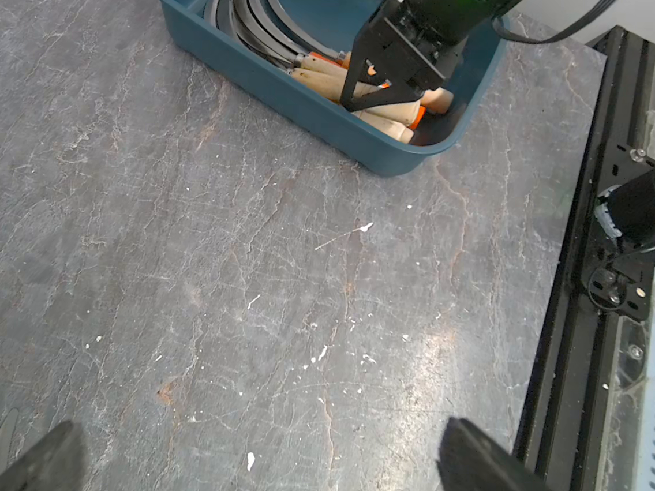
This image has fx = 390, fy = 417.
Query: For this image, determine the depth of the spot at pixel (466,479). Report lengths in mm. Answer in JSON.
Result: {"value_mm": 95}
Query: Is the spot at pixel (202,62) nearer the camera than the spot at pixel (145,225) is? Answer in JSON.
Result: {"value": false}
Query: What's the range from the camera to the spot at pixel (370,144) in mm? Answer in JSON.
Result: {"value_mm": 370}
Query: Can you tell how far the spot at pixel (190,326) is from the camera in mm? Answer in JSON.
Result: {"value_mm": 326}
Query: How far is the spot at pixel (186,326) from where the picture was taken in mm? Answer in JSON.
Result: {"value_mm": 325}
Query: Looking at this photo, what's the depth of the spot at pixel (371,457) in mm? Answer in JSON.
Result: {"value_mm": 336}
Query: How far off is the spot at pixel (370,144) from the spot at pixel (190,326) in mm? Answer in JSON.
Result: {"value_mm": 225}
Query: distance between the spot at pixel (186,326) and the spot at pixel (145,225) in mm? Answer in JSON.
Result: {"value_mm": 97}
